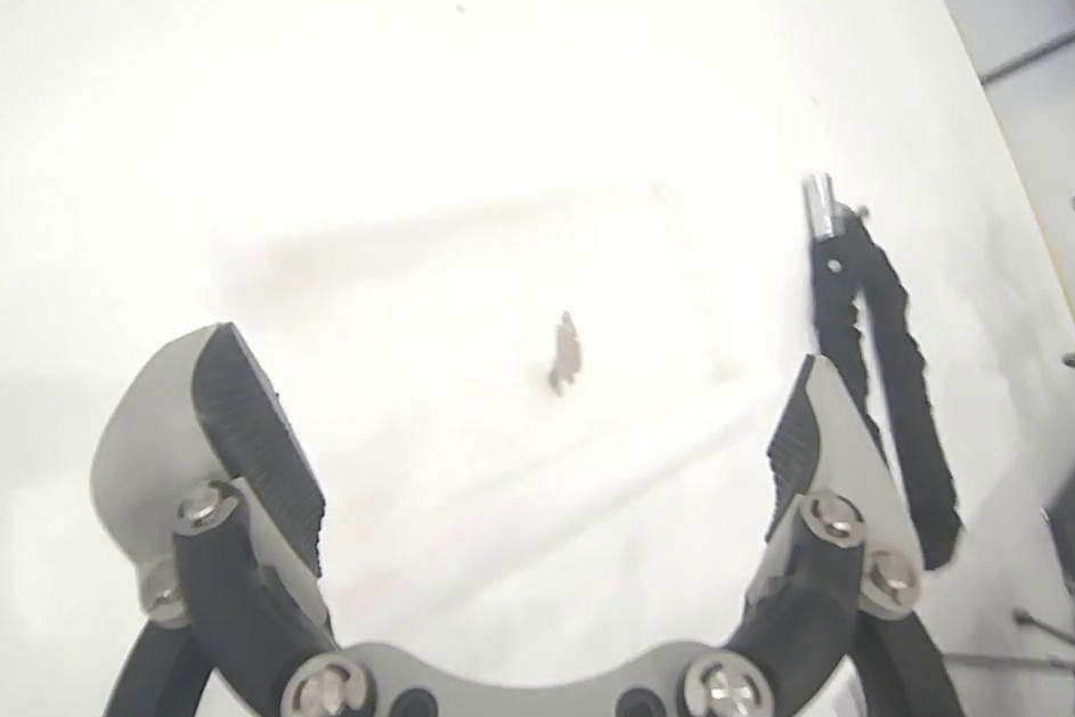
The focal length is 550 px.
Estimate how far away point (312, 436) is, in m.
0.21
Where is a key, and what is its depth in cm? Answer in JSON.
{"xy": [563, 369], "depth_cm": 26.8}
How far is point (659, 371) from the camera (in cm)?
30.1
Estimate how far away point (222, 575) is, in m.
0.07
